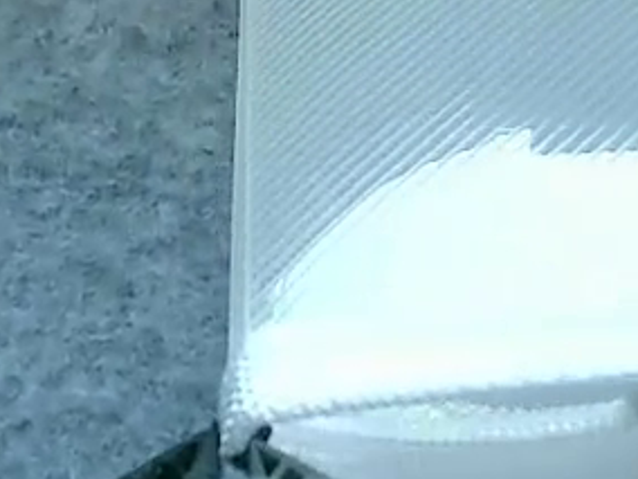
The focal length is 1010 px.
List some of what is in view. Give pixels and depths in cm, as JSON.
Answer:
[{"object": "pouch", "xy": [569, 147], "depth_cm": 18.8}]

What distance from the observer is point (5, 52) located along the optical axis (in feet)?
0.749

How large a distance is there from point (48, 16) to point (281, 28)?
0.191 feet

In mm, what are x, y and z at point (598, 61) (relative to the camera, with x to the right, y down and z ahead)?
(54, -34, 205)

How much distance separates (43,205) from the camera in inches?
8.16

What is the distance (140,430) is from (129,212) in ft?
0.155

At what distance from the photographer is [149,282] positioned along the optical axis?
0.197 metres

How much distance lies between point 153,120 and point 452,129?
0.065 metres

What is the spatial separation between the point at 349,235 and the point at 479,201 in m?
0.024

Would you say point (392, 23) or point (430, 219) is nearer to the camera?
point (430, 219)

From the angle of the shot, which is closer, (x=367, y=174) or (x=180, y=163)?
(x=367, y=174)

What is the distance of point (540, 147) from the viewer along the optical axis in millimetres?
188

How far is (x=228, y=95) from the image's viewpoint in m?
0.219

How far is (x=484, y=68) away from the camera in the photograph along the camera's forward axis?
20.4 centimetres

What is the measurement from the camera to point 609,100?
0.648 ft

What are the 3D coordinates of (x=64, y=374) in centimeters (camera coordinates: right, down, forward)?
(-4.8, 2.5, 18.8)

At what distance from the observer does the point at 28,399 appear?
0.610 ft

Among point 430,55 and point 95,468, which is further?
point 430,55
